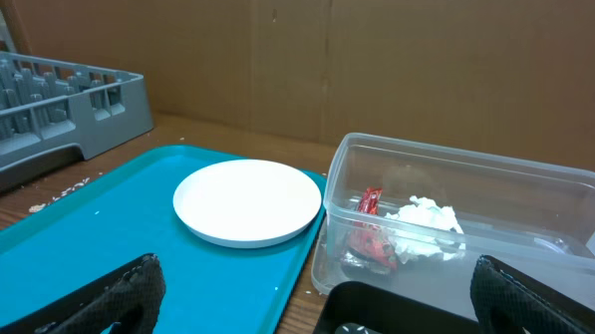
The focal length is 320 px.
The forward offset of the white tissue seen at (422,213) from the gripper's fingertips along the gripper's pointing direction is 25 cm.
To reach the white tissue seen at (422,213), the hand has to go right.
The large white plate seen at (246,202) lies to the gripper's left.
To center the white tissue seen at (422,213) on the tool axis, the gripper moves 12 cm to the right and 15 cm down.
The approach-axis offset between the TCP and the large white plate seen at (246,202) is 29 cm.
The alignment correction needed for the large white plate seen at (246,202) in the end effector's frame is 9 cm to the left and 17 cm down.
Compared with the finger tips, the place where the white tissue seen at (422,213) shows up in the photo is higher.
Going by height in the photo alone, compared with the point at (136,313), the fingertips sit higher.
